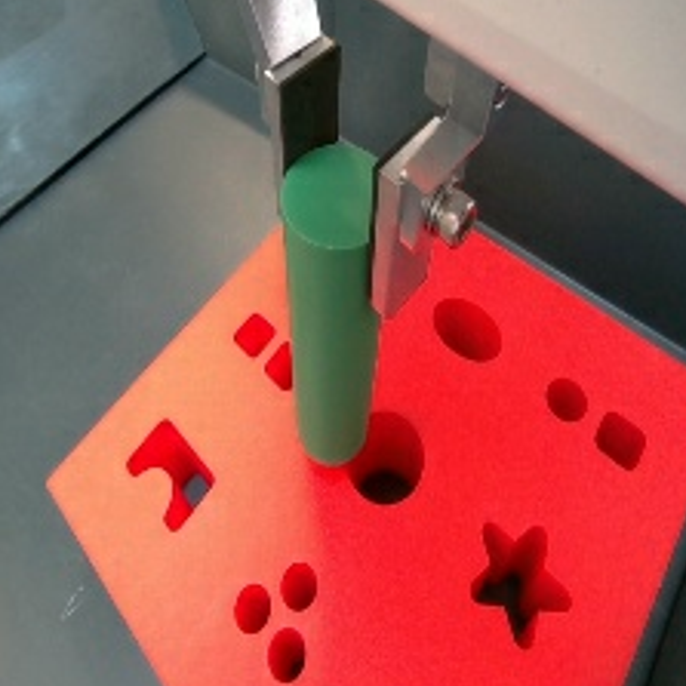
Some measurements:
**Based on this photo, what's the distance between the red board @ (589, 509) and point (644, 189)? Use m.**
0.144 meters.

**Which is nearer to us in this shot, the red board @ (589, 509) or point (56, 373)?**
The red board @ (589, 509).

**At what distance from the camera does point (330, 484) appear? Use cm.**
21.8 centimeters.

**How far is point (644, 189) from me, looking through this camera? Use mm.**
265 millimeters.

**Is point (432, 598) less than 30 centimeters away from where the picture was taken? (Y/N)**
Y.

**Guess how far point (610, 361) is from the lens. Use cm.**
23.6 centimeters.

